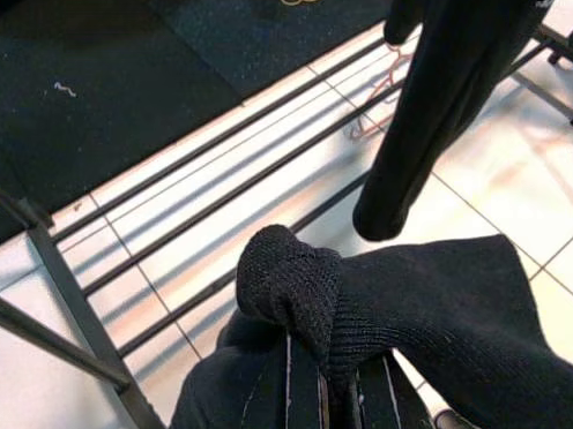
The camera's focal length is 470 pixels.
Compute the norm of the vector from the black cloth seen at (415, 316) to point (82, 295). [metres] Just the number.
0.678

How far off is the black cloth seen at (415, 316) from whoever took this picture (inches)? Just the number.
3.5

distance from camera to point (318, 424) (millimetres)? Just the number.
72

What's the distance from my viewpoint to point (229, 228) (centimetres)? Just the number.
88.2

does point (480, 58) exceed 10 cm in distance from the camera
yes

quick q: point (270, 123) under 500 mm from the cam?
no

